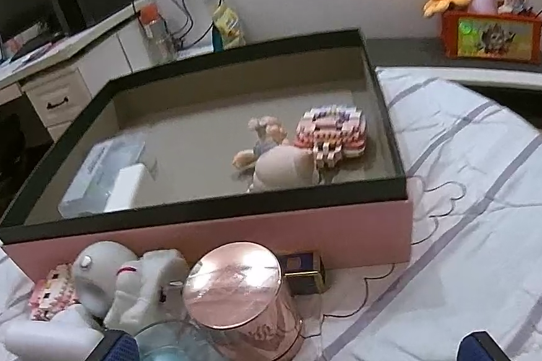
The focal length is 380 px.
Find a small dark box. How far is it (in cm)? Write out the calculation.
Position in the image: (303, 270)
Opposite edges: (300, 253), (305, 295)
Size in the image = sqrt((305 - 300)**2 + (295 - 253)**2) = 42 px
Real size ~ 2.3 cm
Distance from the camera = focal length * real size / size in the image = 380 * 2.3 / 42 = 20.8 cm
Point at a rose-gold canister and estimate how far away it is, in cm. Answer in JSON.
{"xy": [244, 304], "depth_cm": 15.0}
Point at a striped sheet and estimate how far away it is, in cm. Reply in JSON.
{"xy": [427, 298], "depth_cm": 18.3}
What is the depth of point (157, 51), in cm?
129.8
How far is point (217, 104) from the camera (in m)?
0.37
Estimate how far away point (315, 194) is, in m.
0.18
